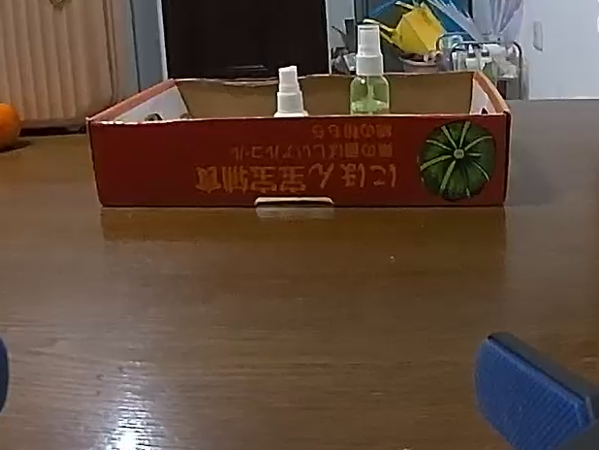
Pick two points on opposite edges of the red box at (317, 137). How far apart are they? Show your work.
Physical size ≈ 32.4 cm
Opposite edges: (87, 137), (510, 137)
Size in pixels = 510 - 87 = 423 px
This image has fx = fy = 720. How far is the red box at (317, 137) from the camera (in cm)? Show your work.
Distance from the camera = focal length · physical size / size in pixels = 720 · 32.4 / 423 = 55.1 cm
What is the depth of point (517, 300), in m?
0.368
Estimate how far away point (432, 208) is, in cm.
52.7
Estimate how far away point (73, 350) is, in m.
0.352
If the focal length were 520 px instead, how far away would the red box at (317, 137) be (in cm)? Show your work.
Distance from the camera = focal length · physical size / size in pixels = 520 · 32.4 / 423 = 39.8 cm
